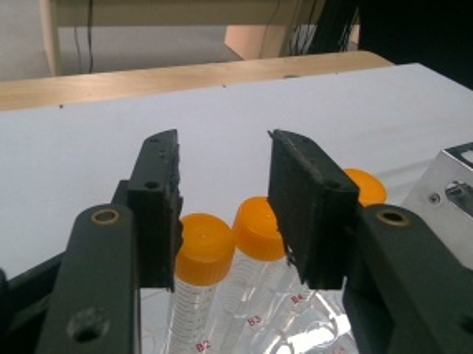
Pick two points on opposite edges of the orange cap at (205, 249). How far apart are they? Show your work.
True size ~ 1.9 cm
Opposite edges: (200, 286), (211, 215)
Size in the image = sqrt((211 - 200)**2 + (286 - 215)**2) = 72 px
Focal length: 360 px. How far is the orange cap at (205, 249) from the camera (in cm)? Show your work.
Depth = focal length * true size / size in the image = 360 * 1.9 / 72 = 9.5 cm
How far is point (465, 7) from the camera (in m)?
1.066
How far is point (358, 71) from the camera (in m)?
0.550
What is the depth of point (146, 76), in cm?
48.3
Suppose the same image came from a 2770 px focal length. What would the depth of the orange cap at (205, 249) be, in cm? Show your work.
Depth = focal length * true size / size in the image = 2770 * 1.9 / 72 = 73.1 cm
